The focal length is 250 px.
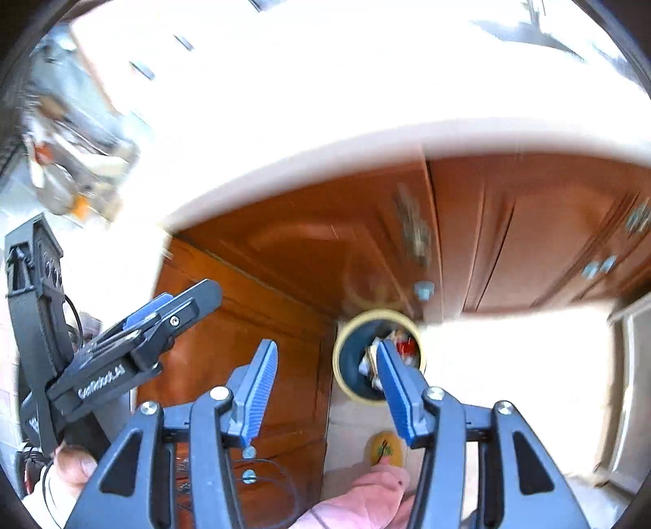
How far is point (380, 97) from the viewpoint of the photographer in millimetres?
155

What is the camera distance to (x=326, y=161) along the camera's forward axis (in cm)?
18.5

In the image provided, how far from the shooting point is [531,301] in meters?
0.531

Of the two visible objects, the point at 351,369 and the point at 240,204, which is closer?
the point at 240,204

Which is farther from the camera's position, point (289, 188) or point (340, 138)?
point (289, 188)

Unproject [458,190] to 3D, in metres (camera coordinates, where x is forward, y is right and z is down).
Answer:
(0.205, 0.127, -0.086)

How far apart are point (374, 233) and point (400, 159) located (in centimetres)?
12.7

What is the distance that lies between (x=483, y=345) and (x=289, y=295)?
24.67 inches

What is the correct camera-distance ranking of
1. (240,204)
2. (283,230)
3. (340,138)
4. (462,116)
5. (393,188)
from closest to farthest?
(462,116), (340,138), (393,188), (240,204), (283,230)

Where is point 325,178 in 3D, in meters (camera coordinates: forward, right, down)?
(0.205, -0.001, -0.089)

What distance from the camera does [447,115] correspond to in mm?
128

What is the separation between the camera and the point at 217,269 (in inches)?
16.50

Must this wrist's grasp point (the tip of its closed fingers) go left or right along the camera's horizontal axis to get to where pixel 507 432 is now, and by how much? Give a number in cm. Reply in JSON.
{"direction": "right", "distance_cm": 5.3}

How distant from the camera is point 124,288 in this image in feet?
0.886

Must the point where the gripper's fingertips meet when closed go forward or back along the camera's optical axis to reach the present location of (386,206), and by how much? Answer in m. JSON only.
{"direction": "forward", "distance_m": 0.109}

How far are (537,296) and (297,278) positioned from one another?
624mm

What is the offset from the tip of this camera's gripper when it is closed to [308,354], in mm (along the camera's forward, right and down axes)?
(574, -55, 182)

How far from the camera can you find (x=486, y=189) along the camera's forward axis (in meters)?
0.199

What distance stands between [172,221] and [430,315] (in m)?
0.667

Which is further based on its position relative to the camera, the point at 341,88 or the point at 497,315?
the point at 497,315

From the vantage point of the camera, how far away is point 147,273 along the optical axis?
0.912 ft

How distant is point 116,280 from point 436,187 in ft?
1.543

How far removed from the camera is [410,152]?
0.541 feet

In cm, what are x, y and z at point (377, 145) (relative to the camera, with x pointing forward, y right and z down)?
(16.3, 3.8, -10.0)

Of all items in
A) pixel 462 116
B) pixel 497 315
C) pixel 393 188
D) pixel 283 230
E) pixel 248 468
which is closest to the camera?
pixel 462 116

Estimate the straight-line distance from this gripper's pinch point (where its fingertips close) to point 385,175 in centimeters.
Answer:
14.9

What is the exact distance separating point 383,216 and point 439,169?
0.088 m
